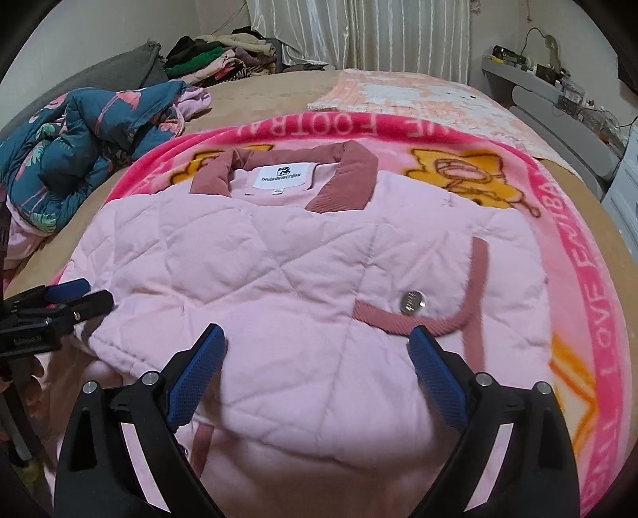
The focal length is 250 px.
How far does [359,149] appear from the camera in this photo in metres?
0.274

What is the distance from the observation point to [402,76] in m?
0.915

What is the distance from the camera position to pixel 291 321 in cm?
12.0

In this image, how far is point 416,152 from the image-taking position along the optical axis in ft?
1.129

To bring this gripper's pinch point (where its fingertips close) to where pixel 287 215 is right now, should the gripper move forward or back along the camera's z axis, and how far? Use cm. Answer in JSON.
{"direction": "forward", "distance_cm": 3.2}

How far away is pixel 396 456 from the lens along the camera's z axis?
0.248 feet

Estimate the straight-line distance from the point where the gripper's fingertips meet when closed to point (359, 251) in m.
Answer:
0.052

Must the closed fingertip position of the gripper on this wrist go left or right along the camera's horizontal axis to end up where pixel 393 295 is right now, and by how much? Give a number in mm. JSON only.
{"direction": "right", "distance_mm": 41}

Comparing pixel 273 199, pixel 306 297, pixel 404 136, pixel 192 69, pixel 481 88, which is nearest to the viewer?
pixel 306 297

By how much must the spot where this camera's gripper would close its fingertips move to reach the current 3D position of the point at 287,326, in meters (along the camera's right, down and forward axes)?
(-0.016, -0.004, -0.010)

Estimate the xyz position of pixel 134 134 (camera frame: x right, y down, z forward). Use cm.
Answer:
(-52.9, -36.7, 48.8)

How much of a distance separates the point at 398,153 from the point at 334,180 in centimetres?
17.1

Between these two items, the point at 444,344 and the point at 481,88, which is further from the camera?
the point at 481,88

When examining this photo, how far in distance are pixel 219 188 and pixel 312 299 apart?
19.8cm

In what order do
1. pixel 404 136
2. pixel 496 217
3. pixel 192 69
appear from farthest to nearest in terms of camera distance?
pixel 192 69, pixel 404 136, pixel 496 217

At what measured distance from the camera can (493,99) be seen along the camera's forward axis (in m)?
1.583

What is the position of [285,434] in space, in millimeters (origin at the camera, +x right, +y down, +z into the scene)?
(-15, 79, 90)

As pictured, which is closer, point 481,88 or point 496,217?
point 496,217

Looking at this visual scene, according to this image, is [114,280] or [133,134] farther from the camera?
[133,134]

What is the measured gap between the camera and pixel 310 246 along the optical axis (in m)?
0.147

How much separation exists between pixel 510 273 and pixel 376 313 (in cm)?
10.8

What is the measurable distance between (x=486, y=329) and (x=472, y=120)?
2.104 feet

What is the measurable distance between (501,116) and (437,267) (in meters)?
0.856

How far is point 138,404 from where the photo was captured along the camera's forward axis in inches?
1.99

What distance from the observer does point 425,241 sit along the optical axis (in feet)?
0.466

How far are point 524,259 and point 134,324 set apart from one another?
276 millimetres

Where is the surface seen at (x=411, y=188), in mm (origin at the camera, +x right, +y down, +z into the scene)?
(100, -78, 239)
